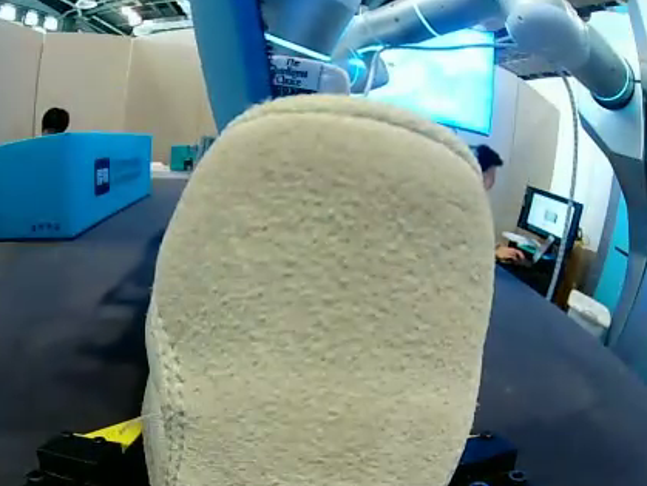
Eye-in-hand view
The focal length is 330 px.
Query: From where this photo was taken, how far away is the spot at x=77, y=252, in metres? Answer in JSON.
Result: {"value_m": 0.292}
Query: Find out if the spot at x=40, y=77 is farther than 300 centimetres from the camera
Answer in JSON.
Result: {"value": false}
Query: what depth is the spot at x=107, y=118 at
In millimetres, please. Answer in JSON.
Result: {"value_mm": 2073}
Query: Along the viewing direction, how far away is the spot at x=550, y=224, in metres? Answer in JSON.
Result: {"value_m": 2.092}
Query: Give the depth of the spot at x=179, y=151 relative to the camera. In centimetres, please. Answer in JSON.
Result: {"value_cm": 180.9}
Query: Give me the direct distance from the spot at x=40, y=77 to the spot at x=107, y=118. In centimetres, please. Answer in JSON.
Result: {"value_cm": 70.7}
